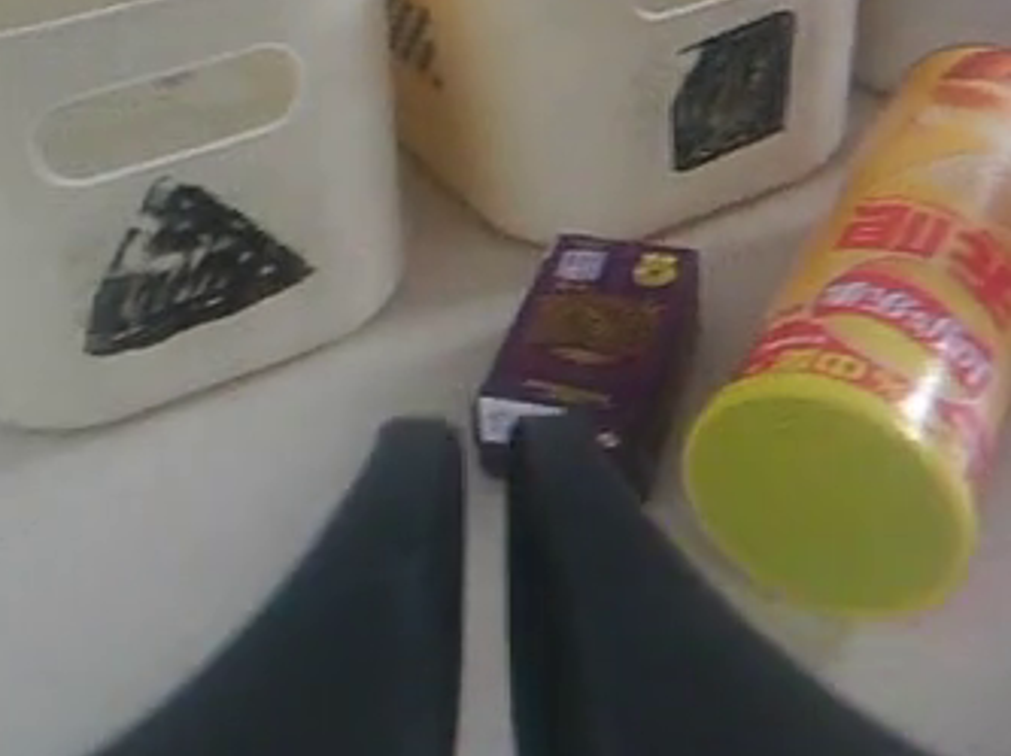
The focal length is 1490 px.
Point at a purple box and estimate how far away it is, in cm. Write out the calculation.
Pixel: (590, 350)
Opposite edges: (508, 334), (681, 392)
Span in pixels = √((681 - 508)² + (392 - 334)²) = 182 px
True span ≈ 5.3 cm
Depth = focal length × true span / span in pixels = 1490 × 5.3 / 182 = 43.4 cm
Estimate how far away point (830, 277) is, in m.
0.396
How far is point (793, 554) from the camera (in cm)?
37.7
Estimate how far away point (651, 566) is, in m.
0.088
